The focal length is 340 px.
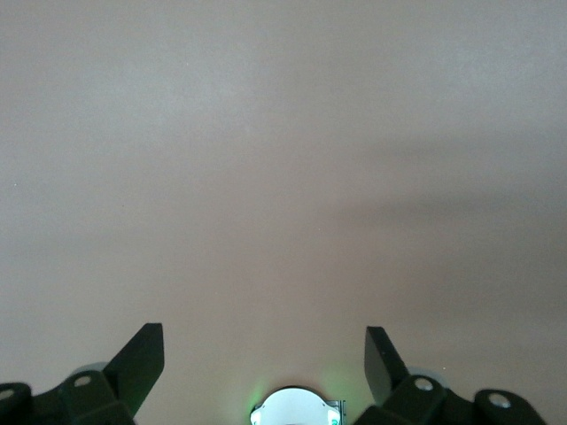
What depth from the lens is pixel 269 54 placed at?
20.98 inches

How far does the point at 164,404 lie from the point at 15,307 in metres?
0.356

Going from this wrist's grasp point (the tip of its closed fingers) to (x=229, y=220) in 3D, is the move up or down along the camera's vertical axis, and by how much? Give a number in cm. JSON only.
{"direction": "up", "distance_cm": 5.4}

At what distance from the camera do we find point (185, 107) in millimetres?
560

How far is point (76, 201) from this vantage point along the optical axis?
0.611 m

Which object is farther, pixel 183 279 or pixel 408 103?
pixel 183 279

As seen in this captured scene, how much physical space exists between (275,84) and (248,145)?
0.348ft

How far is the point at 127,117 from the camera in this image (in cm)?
56.8

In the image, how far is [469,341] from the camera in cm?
64.6

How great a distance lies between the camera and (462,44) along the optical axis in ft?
1.695

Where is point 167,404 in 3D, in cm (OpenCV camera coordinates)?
(-25.1, 39.9, 72.2)

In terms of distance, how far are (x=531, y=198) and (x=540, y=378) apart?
36.3 cm

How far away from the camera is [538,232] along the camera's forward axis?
1.926 feet

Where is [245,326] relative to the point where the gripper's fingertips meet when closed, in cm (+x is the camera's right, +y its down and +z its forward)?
(-6.8, 15.0, 49.8)

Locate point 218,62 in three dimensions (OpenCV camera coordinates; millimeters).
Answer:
(-107, -243, 540)

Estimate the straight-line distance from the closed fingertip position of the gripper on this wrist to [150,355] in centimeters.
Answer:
5.2

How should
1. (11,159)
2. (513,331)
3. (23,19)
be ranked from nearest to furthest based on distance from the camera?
1. (23,19)
2. (11,159)
3. (513,331)

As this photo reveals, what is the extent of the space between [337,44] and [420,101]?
158 millimetres

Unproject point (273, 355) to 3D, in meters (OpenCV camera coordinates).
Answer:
(-0.026, 0.275, 0.677)

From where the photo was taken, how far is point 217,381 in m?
0.700

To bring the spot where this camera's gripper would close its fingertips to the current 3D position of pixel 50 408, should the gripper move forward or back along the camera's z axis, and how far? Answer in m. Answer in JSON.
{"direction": "back", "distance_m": 0.064}

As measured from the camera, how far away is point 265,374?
0.690 m

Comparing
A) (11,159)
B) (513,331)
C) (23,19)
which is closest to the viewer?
(23,19)

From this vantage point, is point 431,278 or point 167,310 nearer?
point 431,278

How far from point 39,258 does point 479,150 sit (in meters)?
0.810

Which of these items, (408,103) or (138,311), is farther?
(138,311)

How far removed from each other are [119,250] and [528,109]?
0.736 m
